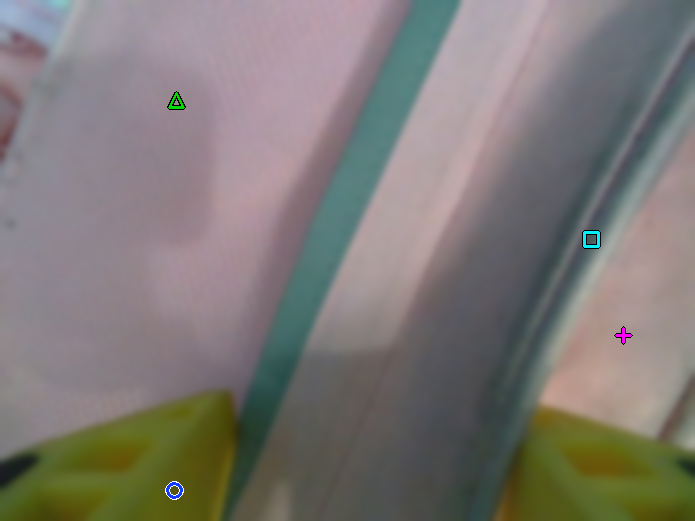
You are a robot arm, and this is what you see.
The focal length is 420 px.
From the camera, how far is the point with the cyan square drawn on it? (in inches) Looks like 2.8 in.
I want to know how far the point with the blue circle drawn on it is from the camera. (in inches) 2.6 in or so.
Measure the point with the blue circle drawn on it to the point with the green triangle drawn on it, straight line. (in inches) That's roughly 3.0 in.
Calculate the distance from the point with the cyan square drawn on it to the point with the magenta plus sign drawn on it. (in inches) Straight line: 1.9 in.
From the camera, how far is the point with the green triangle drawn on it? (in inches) Around 3.6 in.
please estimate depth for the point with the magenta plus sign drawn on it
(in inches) Around 4.1 in.
